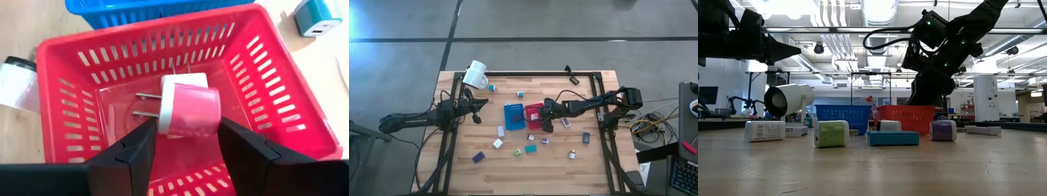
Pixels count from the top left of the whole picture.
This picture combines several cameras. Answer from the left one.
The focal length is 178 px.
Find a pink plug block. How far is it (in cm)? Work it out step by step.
Position in the image: (192, 111)
Opposite edges: (160, 107), (220, 113)
Span in the image = √((220 - 160)² + (113 - 107)²) = 60 px
Actual span ≈ 3.6 cm
Distance = focal length × actual span / span in the image = 178 × 3.6 / 60 = 10.7 cm
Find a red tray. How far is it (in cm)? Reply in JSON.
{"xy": [71, 60], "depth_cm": 11.7}
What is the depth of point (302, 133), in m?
0.12
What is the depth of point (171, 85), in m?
0.11
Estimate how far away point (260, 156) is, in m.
0.06
